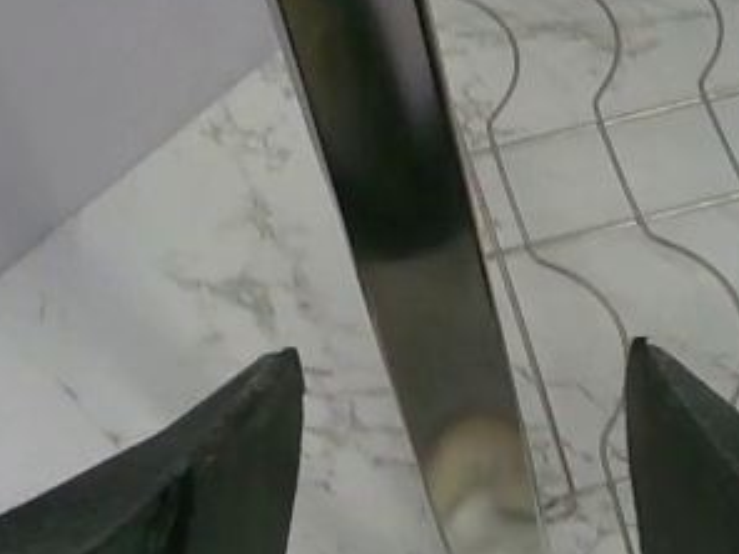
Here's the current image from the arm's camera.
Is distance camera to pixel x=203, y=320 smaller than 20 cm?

No.

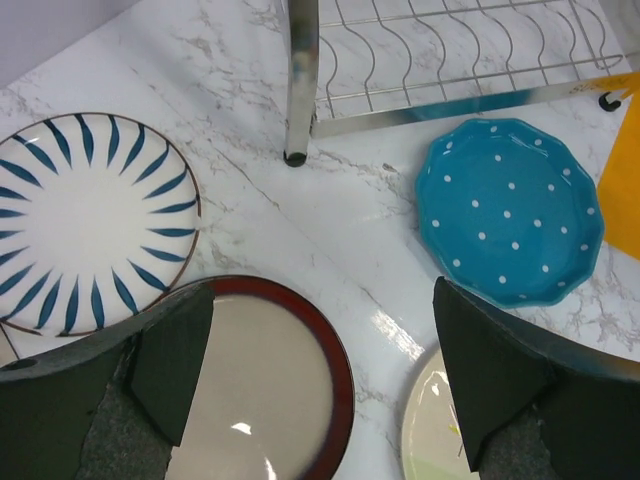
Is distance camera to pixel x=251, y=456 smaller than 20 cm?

No.

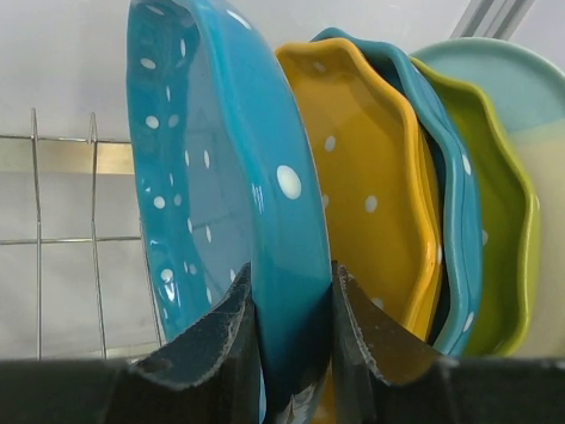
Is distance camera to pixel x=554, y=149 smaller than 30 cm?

Yes.

